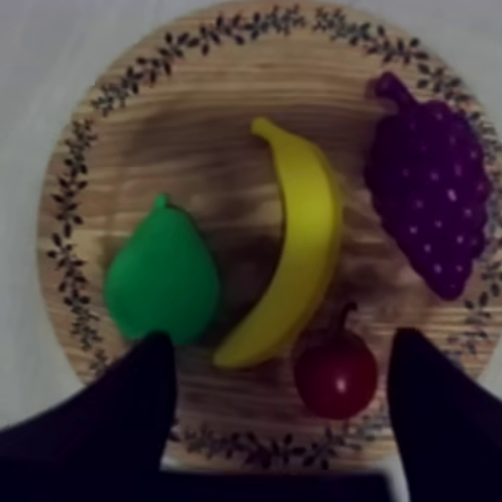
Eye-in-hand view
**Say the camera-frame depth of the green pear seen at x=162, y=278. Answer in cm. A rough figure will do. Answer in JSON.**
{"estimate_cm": 27}

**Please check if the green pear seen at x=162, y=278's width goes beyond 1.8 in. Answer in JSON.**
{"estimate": true}

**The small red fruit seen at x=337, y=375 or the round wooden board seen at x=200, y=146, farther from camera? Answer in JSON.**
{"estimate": "round wooden board"}

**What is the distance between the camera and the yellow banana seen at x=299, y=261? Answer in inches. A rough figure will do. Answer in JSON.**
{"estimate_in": 11}

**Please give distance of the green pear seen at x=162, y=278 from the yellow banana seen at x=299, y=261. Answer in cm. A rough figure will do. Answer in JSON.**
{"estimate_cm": 7}

